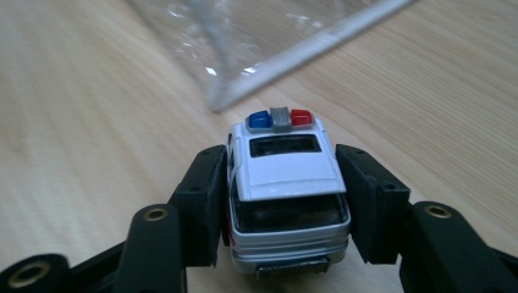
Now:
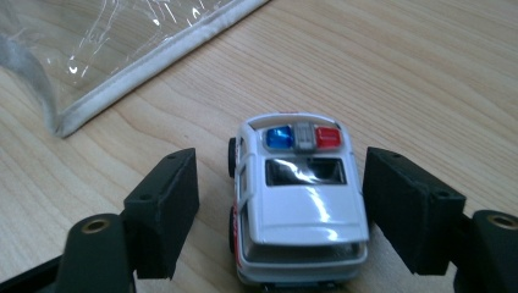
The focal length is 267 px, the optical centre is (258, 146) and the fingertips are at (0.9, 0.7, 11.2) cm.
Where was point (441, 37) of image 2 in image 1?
out of view
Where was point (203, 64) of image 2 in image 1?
[326, 68]
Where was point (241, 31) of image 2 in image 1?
[357, 44]
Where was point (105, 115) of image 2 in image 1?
[250, 100]
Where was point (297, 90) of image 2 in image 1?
[409, 100]
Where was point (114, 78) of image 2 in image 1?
[260, 70]
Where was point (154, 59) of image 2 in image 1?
[290, 58]
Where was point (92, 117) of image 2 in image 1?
[240, 100]
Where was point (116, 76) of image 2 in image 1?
[261, 68]
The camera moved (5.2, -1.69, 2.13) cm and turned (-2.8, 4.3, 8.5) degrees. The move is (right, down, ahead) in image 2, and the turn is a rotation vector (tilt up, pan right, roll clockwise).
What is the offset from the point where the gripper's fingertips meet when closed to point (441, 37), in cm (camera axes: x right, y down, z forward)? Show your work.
Match in image 1: out of view, so can't triangulate
Depth ≈ 15.9 cm
Right of the camera = (x - centre x) * depth / focal length = (441 - 258) * 15.9 / 267 = 10.9 cm
Down from the camera = (y - centre y) * depth / focal length = (37 - 146) * 15.9 / 267 = -6.5 cm
From the fingertips = (right, down, depth) - fingertips = (10.9, -6.5, 15.9) - (0.9, 0.7, 11.2) = (10.0, -7.2, 4.7) cm
Between the fingers? no
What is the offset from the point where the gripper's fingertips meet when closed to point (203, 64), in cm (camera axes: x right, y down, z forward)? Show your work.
Match in image 1: (326, 68)
Lens distortion: small
Without the rotation = (326, 68) rotated by (2.8, -4.3, -8.5) degrees = (293, 47)
Parallax in x = 293 - 203 = 90 px
Pixels from centre = 293 - 258 = 35 px
Depth = (focal length * move right - pixels from centre * move ahead) / parallax = (267 * 5.2 - 35 * 2.13) / 90 = (1388.4 - 74.55) / 90 = 1313.85 / 90 = 14.6 cm
Right of the camera = (x - centre x) * depth / focal length = (203 - 258) * 14.6 / 267 = -3.0 cm
Down from the camera = (y - centre y) * depth / focal length = (64 - 146) * 14.6 / 267 = -4.5 cm
From the fingertips = (right, down, depth) - fingertips = (-3.0, -4.5, 14.6) - (0.9, 0.7, 11.2) = (-3.9, -5.2, 3.4) cm
Between the fingers? no
